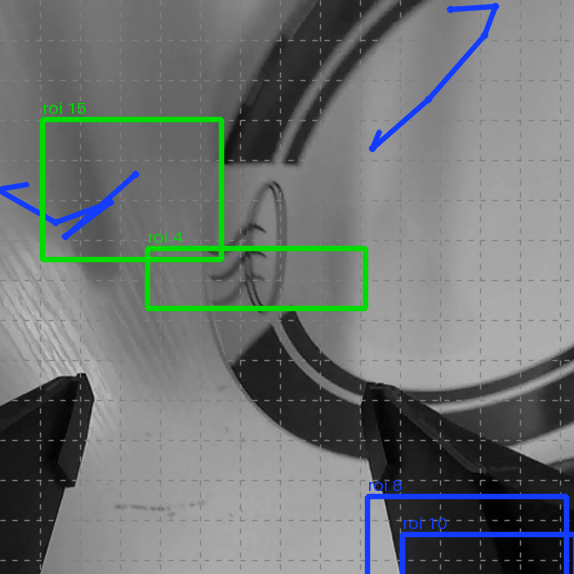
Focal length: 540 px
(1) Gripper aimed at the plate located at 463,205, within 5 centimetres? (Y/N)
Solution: N.
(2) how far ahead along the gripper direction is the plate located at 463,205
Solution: 5.5 centimetres.
